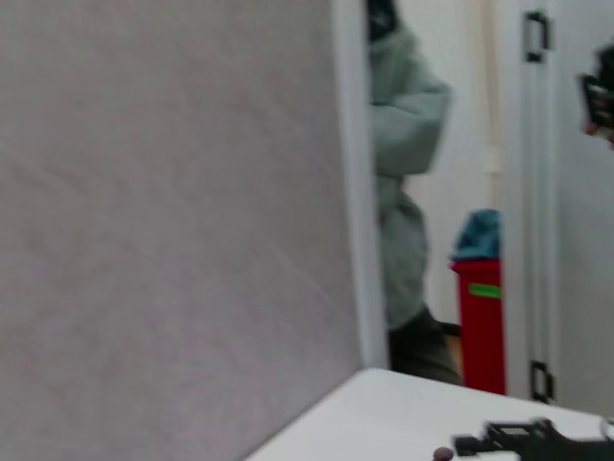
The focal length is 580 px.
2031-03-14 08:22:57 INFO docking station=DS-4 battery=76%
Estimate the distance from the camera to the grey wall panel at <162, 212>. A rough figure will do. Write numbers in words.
fifty-nine centimetres
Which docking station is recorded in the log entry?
DS-4
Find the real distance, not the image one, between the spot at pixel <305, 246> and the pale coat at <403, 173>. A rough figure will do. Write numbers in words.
twenty-nine centimetres
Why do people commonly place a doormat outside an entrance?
A doormat allows people to wipe dirt and moisture from their shoes before they go inside.
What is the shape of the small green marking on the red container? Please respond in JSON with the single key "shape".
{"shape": "rectangle"}
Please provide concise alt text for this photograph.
A blurry indoor view past a grey panel shows a partly hidden person standing near a red container.
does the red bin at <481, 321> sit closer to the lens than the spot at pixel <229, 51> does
no
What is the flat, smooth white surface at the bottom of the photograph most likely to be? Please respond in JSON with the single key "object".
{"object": "table"}
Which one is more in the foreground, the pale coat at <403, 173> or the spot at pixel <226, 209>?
the spot at pixel <226, 209>
